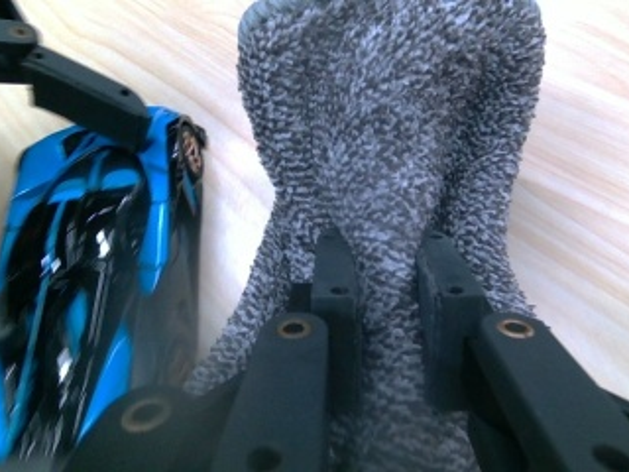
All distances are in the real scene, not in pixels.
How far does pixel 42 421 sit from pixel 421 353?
104 millimetres

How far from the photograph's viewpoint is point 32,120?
8.85 inches

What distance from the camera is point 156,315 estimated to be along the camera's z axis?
0.130m

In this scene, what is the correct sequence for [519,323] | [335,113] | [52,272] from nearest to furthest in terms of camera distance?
[519,323], [335,113], [52,272]

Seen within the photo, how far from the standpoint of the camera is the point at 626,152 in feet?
0.496

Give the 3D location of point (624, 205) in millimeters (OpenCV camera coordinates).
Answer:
(109, -11, 142)

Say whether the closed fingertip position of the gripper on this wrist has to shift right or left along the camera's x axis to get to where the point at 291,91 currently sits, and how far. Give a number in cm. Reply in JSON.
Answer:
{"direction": "left", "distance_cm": 2.1}

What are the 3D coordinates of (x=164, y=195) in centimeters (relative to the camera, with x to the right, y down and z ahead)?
(-5.3, -1.4, 15.4)

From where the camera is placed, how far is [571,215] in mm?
144

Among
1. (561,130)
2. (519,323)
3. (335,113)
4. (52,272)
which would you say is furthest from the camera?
(561,130)

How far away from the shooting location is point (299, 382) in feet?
0.165

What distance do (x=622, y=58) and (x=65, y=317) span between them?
0.754 ft

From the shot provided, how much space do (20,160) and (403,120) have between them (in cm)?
16.0

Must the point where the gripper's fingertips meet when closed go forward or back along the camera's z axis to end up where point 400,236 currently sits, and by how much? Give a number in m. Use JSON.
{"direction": "back", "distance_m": 0.033}

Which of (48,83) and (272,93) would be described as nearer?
(272,93)

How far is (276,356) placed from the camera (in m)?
0.056

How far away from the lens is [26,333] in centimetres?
12.8

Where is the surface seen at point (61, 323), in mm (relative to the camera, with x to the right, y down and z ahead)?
(-72, 25, 127)

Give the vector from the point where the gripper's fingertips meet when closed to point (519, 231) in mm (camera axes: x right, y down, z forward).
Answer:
(56, -10, 34)

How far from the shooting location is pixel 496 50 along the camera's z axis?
0.289 ft

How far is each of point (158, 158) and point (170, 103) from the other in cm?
6.1

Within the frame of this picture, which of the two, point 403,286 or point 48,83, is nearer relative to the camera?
point 403,286

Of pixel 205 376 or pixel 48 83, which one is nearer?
pixel 205 376

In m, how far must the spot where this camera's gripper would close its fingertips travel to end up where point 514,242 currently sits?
0.062

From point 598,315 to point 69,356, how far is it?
158 millimetres

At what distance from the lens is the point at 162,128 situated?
0.560 ft
